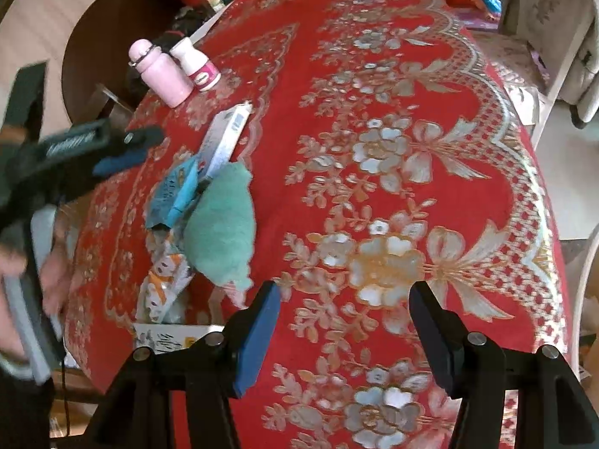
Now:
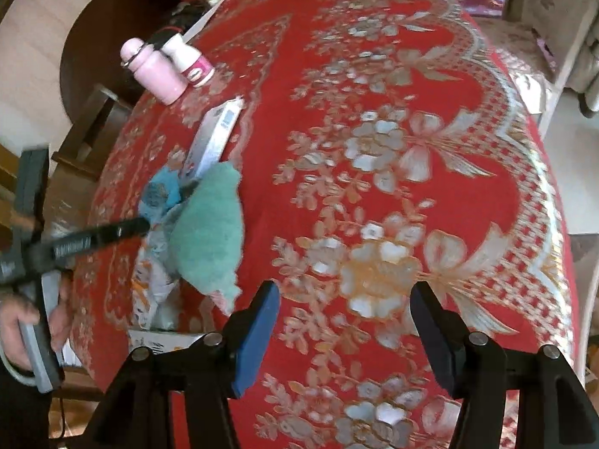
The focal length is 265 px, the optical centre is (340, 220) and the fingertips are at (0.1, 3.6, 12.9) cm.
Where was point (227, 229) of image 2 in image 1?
[240, 224]
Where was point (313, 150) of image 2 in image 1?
[322, 153]
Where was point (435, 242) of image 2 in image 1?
[436, 236]
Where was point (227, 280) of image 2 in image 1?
[241, 271]
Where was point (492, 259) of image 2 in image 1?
[489, 252]
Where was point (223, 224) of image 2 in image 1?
[236, 220]
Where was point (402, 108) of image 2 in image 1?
[405, 117]
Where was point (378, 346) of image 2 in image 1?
[386, 332]
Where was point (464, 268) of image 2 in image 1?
[464, 260]
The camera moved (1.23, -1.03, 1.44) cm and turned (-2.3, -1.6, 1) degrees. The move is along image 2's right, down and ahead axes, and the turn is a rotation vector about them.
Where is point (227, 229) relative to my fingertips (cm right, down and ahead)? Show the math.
Match in image 1: (240, 224)
Lens distortion: too large to triangulate
Depth by eye ~ 18.0 cm
Right of the camera ~ -8.2 cm
Down from the camera ~ 0.7 cm
Offset = (right, down, depth) - fingertips = (-8.2, 0.7, 18.0) - (0.1, 3.6, 12.9) = (-8.3, -2.9, 5.1) cm
Between the fingers? no
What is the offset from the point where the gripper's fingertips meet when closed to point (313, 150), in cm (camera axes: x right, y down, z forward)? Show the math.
Match in image 1: (322, 153)
Lens distortion: small
Without the rotation = (322, 153) rotated by (2.3, 1.6, -1) degrees = (328, 142)
Disparity in x = 328 - 313 = 15 px
Pixels from centre = 328 - 340 = -12 px
Depth = (focal length * move right - pixels from centre * move ahead) / disparity = (265 * 1.23 - (-12) * 1.44) / 15 = (325.95 - (-17.28)) / 15 = 343.23 / 15 = 22.9 cm
Right of the camera ~ -2.4 cm
Down from the camera ~ -6.2 cm
Offset = (right, down, depth) - fingertips = (-2.4, -6.2, 22.9) - (0.1, 3.6, 12.9) = (-2.5, -9.8, 10.0) cm
Between the fingers? no
